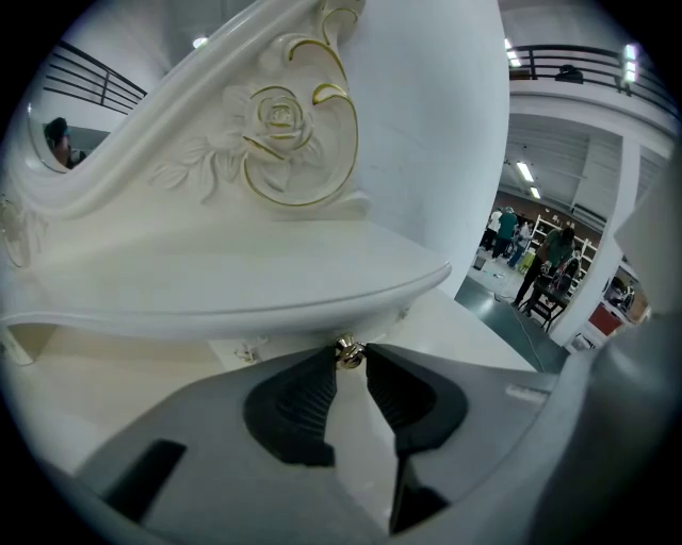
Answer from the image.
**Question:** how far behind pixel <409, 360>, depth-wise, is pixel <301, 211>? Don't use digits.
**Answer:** Four inches.

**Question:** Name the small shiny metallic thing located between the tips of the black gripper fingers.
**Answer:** A small drawer knob

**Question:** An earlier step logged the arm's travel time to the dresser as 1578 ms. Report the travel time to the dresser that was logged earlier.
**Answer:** 1578 ms

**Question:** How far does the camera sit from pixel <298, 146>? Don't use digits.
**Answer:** Five inches.

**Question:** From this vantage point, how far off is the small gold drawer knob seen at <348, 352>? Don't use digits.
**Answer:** Four inches.

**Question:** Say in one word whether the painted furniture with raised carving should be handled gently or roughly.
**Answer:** Gently

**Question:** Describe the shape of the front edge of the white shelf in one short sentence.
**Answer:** The front edge of the shelf is curved.

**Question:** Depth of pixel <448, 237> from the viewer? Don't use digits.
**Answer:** Fifteen inches.

